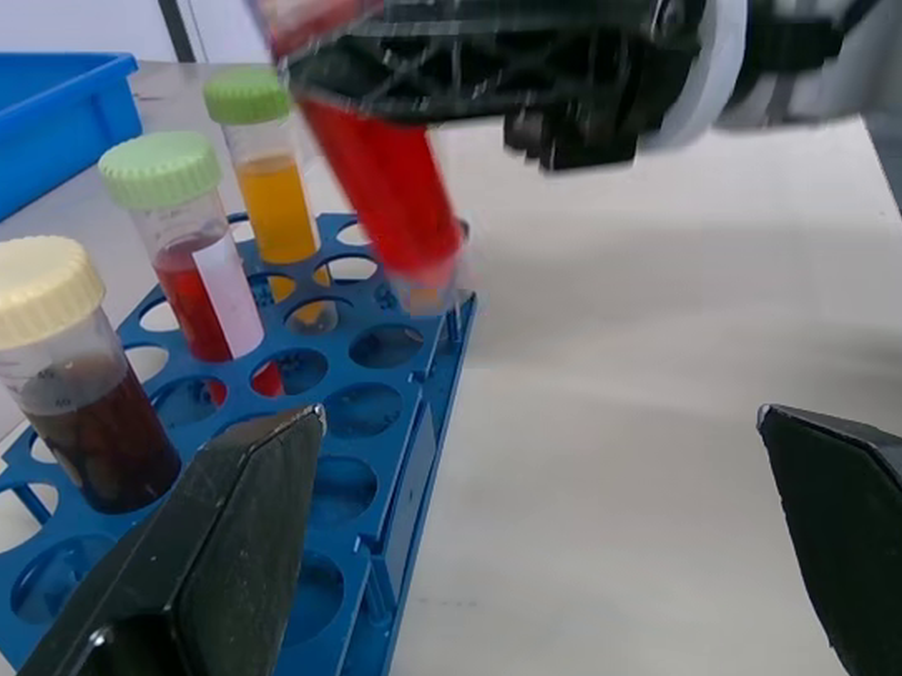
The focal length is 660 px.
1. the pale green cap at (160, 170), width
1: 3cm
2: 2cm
1: 3cm
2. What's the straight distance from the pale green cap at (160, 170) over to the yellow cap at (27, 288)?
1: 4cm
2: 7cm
2: 7cm
